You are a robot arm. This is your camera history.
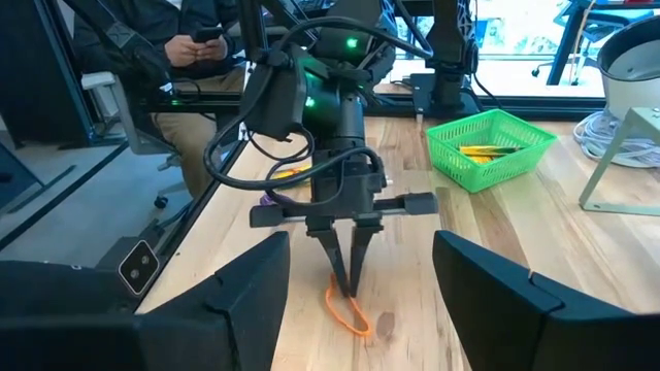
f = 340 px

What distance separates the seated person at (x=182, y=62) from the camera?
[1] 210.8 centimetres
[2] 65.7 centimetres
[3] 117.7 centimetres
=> 3
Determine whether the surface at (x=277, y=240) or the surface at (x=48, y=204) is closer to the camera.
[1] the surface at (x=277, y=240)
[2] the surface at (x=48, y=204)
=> 1
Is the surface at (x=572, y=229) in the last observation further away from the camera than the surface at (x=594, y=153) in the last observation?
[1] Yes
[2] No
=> 2
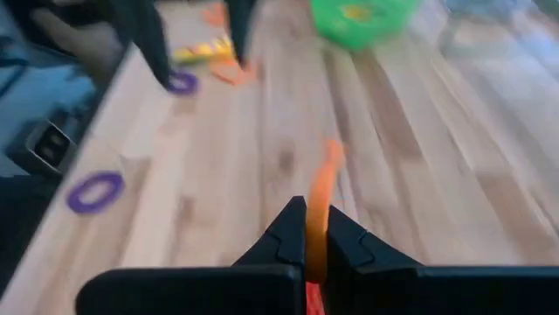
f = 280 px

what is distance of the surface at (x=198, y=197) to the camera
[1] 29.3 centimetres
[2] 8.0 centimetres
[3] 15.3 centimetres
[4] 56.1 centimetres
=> 1
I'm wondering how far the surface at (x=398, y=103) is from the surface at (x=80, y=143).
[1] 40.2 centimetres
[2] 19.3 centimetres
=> 1
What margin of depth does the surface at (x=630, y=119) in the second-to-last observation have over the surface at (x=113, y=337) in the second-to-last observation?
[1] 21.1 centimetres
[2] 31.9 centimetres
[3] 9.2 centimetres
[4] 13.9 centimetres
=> 2
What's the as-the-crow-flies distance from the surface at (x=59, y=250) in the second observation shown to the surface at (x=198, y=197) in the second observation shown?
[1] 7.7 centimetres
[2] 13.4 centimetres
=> 2
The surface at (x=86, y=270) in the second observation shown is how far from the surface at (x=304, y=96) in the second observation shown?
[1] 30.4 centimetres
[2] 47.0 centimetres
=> 1
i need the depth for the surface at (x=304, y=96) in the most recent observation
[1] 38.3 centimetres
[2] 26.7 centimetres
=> 1
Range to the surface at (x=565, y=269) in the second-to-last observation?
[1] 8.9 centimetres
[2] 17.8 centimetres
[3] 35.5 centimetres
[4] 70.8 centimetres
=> 3
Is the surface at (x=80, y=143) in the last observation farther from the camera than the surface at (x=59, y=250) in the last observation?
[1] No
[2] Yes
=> 2
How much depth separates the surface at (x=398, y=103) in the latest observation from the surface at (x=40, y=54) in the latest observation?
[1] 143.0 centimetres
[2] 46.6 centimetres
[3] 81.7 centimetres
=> 3
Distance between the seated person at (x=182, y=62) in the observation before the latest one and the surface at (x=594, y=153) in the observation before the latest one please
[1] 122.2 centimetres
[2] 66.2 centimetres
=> 1
